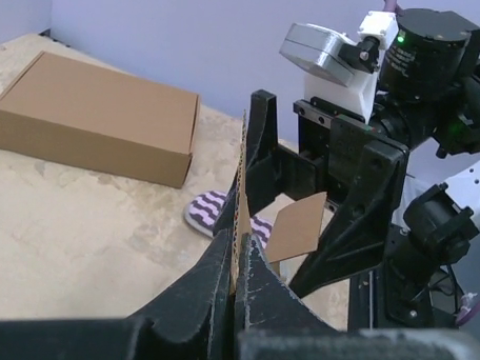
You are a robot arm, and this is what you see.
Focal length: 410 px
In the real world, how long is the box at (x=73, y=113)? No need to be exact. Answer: 257 millimeters.
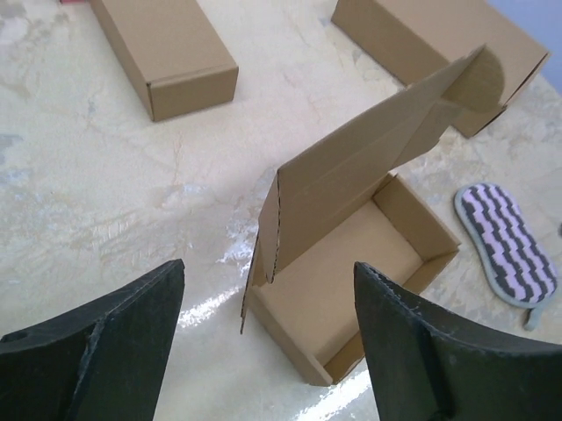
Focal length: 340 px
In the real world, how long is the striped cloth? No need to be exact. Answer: 142 millimeters.
